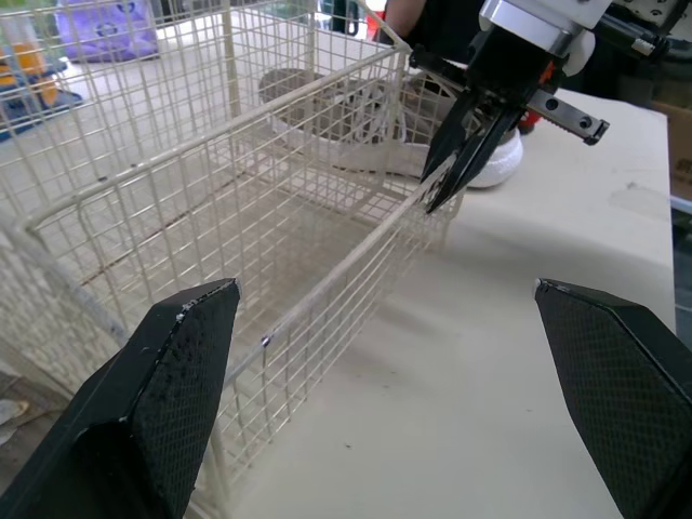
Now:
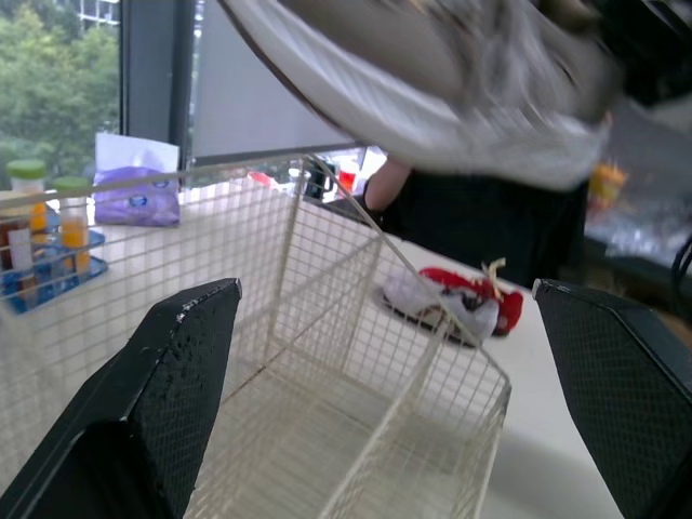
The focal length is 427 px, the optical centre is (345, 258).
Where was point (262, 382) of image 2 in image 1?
[227, 178]
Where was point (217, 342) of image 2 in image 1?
on the gripper
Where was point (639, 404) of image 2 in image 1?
on the gripper
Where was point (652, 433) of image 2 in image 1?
on the gripper
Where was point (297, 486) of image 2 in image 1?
[254, 262]
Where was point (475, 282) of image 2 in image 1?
hidden
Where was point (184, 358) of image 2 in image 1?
on the gripper
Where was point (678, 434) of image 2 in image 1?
on the gripper
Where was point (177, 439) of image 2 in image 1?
on the gripper
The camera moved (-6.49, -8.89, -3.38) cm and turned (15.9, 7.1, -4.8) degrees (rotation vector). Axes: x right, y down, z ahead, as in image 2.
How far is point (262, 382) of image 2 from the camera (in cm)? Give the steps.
Match in image 1: (227, 178)
Lens distortion: small
With the camera's turn undone = (227, 178) rotated by (-15.9, -7.1, 4.8) degrees = (172, 285)
Shift in y = 285 - 382 = -97 px
Pixels from centre = 285 - 258 = 27 px
Depth = (focal length * move down - pixels from centre * move ahead) / shift = (427 * (-8.89) - 27 * (-3.38)) / (-97) = (-3796.03 - (-91.26)) / (-97) = -3704.77 / (-97) = 38.2 cm
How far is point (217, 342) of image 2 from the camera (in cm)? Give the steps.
Match in image 1: it moves with the camera, so can't triangulate
Depth by eye ≈ 8.6 cm
